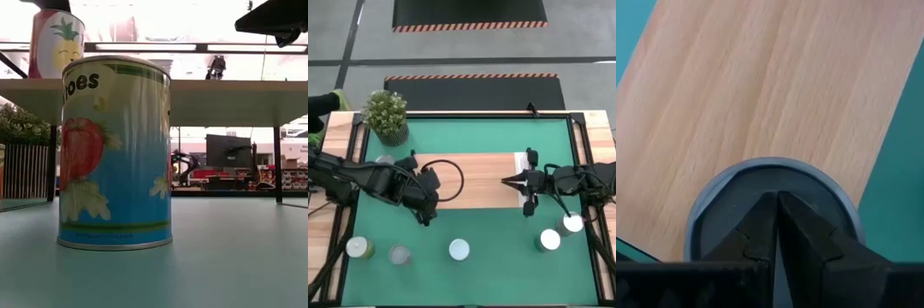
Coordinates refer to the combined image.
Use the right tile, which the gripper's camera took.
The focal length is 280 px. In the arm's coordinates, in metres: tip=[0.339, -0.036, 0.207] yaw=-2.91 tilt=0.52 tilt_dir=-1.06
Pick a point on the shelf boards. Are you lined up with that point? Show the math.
Shelf boards: at (758, 94)
Where the gripper would land: (785, 202)
Error right in the picture ≈ -0.016 m
Error up in the picture ≈ 0.072 m
Picture right, in the arm's axes = (cos(yaw), sin(yaw)) = (cos(-2.91), sin(-2.91)) = (-0.973, -0.230)
Picture up, in the arm's axes = (-sin(yaw), cos(yaw)) = (0.230, -0.973)
Move = error right · picture right + error up · picture up = -0.016 · (-0.973, -0.230) + 0.072 · (0.230, -0.973) = (0.032, -0.066) m
Target = tip + move = (0.339, -0.036) + (0.032, -0.066) = (0.371, -0.102) m
Length of the move = √(0.032² + (-0.066)²) = 0.073 m
Lined up (within 0.02 m)? 0.073 ≥ 0.02, so no
